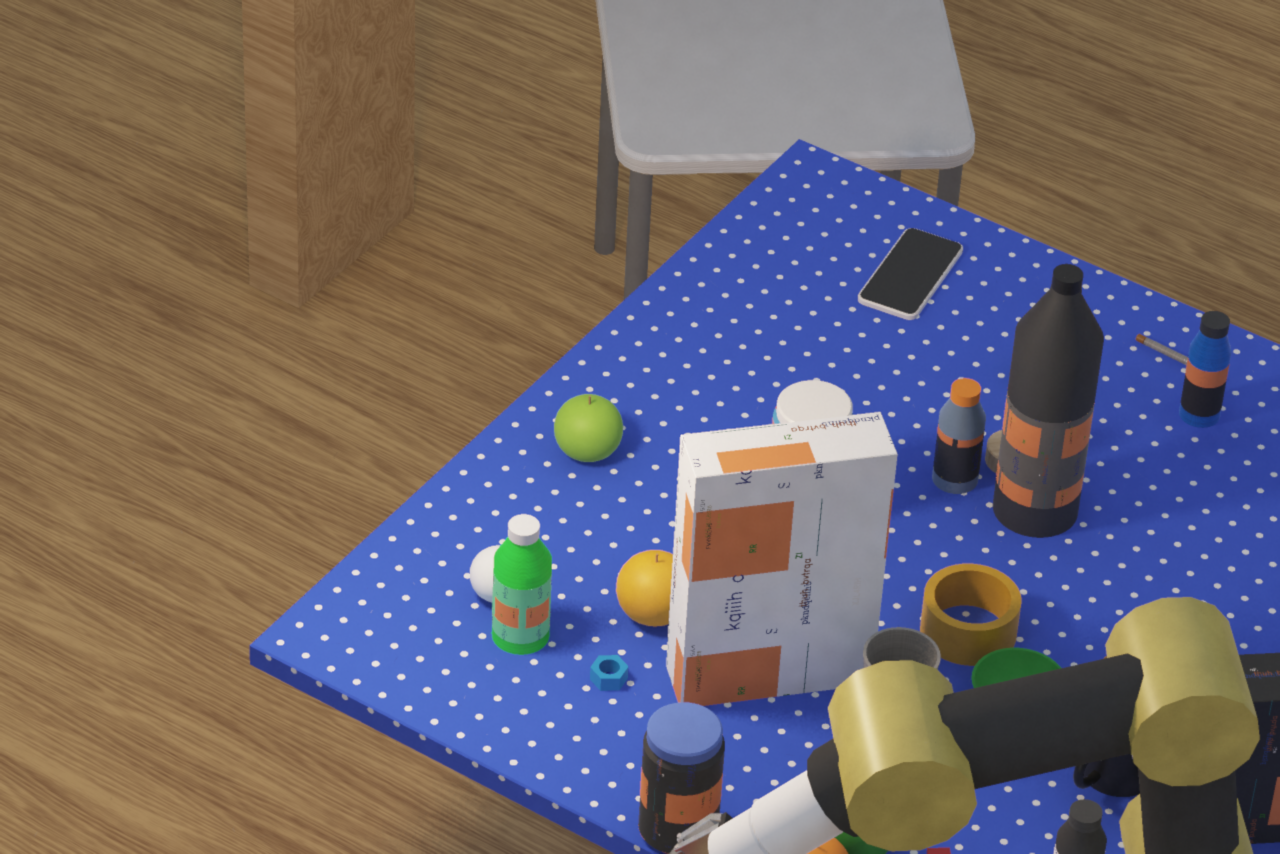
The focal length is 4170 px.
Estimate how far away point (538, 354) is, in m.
5.449
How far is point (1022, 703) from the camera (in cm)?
349.8
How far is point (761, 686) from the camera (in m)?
4.041
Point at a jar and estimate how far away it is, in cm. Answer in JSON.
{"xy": [679, 772], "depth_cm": 381.3}
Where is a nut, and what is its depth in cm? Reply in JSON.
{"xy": [609, 666], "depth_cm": 406.7}
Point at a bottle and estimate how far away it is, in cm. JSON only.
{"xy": [521, 589], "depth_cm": 402.7}
